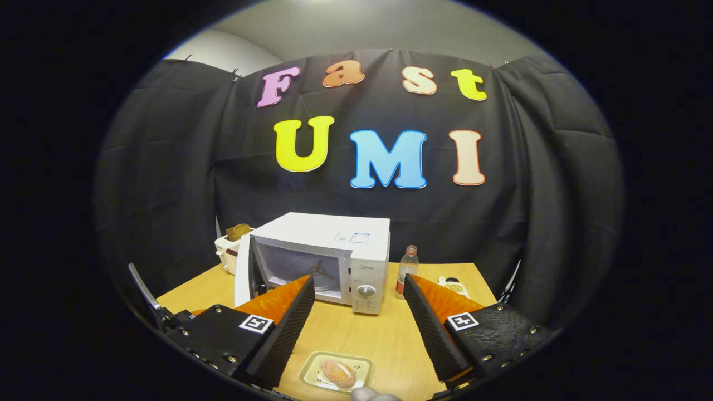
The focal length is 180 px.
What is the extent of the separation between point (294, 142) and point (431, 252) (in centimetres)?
91.4

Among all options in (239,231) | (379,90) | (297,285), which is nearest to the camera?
(297,285)

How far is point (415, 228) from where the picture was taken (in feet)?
2.585

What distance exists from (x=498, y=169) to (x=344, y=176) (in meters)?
0.762

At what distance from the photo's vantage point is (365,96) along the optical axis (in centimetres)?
72.7

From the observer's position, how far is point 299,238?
1.516ft

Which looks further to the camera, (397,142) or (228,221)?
(228,221)

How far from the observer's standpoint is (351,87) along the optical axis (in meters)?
0.724

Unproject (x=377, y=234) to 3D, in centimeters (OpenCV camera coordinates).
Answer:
(5.6, 9.5, 48.9)

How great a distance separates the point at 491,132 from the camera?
0.636 m

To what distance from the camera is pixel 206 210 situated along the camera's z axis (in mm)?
773

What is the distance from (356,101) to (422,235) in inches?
31.44

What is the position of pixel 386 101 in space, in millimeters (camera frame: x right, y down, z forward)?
(138, -563, 717)

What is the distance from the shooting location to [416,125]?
716 mm

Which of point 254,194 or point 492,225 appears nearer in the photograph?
point 492,225

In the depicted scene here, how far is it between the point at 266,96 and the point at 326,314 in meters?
1.251

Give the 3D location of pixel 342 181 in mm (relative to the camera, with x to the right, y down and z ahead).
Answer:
(-73, -121, 816)

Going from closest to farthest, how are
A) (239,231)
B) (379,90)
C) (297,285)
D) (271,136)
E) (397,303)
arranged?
(297,285) < (397,303) < (239,231) < (379,90) < (271,136)

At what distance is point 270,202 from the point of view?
0.891m

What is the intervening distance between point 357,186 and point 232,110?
0.974 m

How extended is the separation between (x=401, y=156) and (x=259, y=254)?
710 millimetres

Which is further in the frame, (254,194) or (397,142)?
(254,194)

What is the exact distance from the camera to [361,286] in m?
0.385
